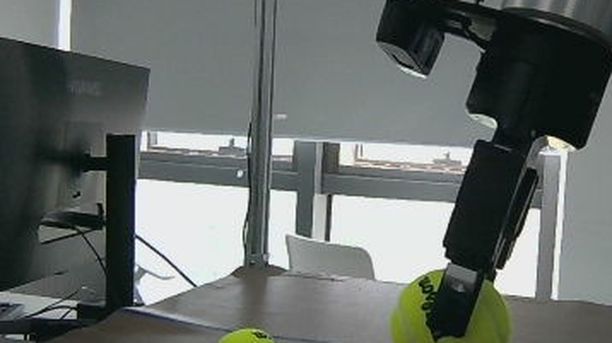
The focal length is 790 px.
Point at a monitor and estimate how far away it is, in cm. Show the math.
Position in the image: (45, 122)
Edges: (32, 280), (56, 49)
Span in pixels = √((56 − 32)² + (280 − 49)²) = 232 px
Actual span ≈ 31.5 cm
Depth = focal length × actual span / span in pixels = 790 × 31.5 / 232 = 107.3 cm
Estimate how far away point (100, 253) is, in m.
1.238
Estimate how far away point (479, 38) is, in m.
0.470
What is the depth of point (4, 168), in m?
0.975
